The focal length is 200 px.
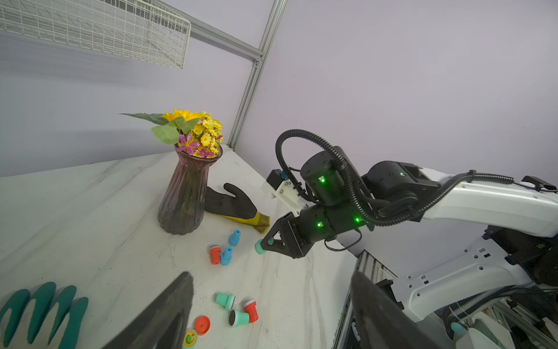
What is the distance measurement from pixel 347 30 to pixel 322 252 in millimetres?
681

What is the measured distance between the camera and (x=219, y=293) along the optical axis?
396mm

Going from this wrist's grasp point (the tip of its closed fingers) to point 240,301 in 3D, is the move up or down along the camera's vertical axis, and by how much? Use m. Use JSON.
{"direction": "down", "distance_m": 0.208}

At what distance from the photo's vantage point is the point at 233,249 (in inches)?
19.90

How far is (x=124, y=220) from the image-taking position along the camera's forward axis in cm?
44.0

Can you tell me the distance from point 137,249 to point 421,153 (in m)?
0.784

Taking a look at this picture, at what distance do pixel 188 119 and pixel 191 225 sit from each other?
0.243 metres

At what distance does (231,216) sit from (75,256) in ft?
1.044

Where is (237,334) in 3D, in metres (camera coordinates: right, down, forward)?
(-0.071, 0.287, 0.369)

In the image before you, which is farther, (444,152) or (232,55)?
(232,55)

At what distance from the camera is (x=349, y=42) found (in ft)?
2.087

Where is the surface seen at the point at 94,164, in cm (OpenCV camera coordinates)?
(-47.8, -2.0, 51.9)

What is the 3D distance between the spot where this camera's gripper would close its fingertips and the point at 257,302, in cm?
40.2

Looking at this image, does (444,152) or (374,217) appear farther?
(444,152)

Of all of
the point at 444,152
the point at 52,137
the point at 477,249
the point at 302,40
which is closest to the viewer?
the point at 477,249

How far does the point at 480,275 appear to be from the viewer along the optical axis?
1.076 feet

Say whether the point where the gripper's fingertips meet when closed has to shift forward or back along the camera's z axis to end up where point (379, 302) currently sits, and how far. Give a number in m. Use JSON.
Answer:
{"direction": "back", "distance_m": 0.020}

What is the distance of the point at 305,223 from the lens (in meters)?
0.335

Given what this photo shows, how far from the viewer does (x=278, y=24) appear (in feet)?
2.451

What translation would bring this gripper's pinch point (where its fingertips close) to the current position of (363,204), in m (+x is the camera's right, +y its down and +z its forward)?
(0.126, -0.008, 0.182)

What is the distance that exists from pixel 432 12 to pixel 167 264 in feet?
2.859

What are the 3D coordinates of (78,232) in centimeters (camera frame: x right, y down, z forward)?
(-38.4, 11.1, 38.2)

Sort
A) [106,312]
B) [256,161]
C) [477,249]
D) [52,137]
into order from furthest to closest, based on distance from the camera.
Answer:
[256,161], [52,137], [477,249], [106,312]

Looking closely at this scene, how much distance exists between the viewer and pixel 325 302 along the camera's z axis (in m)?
0.503

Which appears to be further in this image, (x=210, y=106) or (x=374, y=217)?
(x=210, y=106)

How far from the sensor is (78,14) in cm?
35.7

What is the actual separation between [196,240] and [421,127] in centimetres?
69.7
